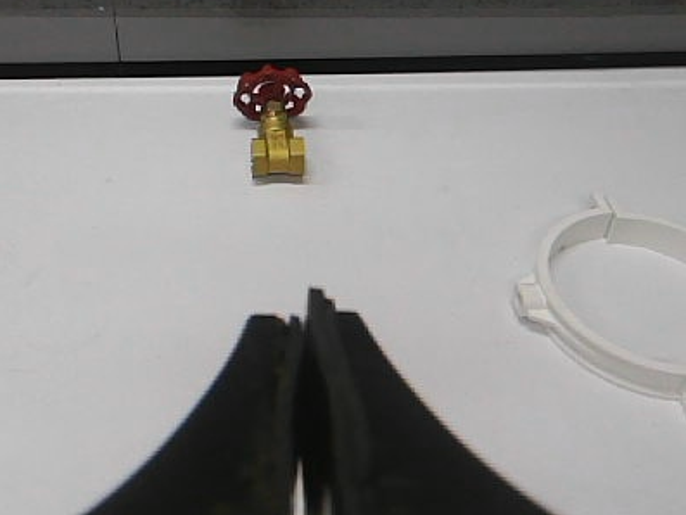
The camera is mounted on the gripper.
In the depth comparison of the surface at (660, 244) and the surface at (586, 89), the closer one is the surface at (660, 244).
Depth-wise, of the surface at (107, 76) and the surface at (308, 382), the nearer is the surface at (308, 382).
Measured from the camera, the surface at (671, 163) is 56.9 centimeters away.
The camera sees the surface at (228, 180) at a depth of 53.1 centimeters.
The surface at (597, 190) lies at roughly 54.7 centimeters from the camera.
